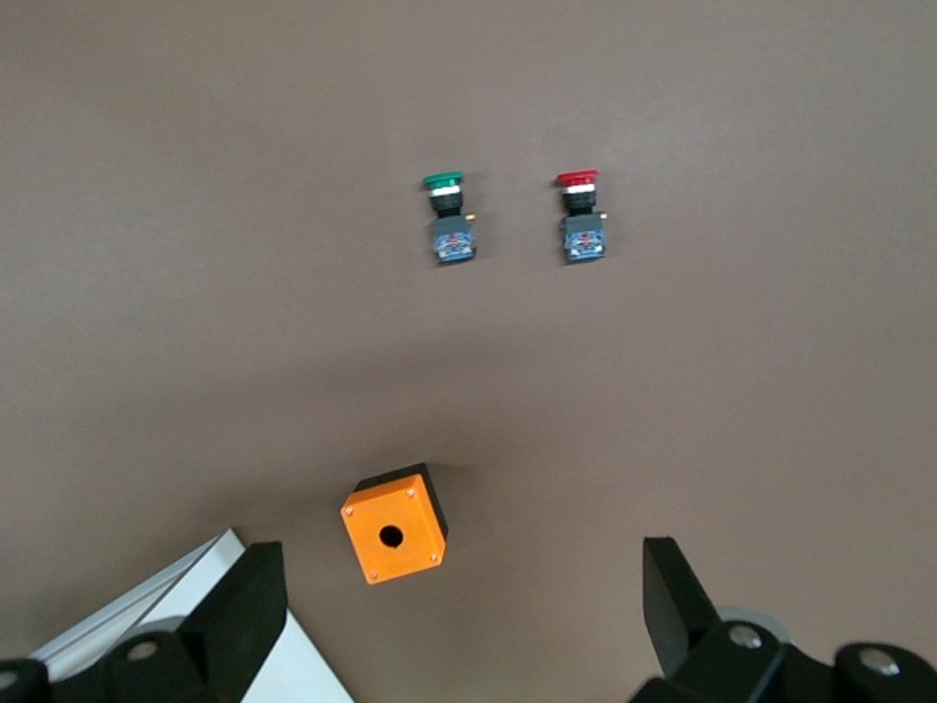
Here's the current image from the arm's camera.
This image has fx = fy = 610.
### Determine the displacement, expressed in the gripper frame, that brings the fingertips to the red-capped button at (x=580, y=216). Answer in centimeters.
Measured from the fingertips in the end effector's frame, the red-capped button at (x=580, y=216) lies 8.1 centimetres right, 11.4 centimetres up and 38.9 centimetres forward.

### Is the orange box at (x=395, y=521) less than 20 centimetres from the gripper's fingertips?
No

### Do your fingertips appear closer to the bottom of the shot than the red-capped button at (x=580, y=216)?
Yes.

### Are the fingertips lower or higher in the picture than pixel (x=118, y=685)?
The fingertips are higher in the picture.

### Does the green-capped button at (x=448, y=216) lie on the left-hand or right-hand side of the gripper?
Easy: left.

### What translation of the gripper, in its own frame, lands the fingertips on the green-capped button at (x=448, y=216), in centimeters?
Move the gripper 3.6 centimetres left, 11.5 centimetres up and 40.1 centimetres forward.

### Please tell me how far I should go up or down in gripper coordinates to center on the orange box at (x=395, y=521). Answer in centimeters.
The TCP, moving up or down in the gripper frame to center on the orange box at (x=395, y=521), needs to go 15.7 centimetres down.

